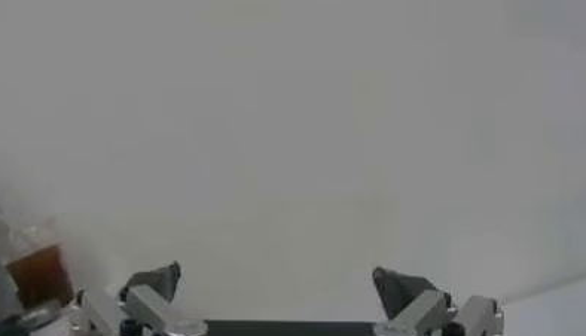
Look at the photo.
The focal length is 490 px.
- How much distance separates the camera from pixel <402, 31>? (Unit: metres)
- Somewhere near 0.620 metres.
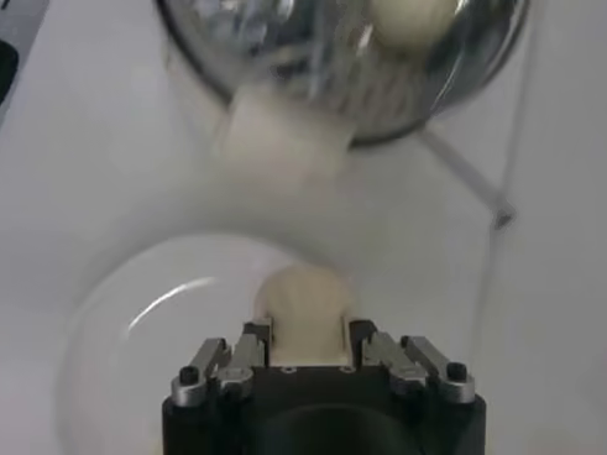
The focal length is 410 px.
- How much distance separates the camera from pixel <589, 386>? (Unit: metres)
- Somewhere near 0.579 metres.
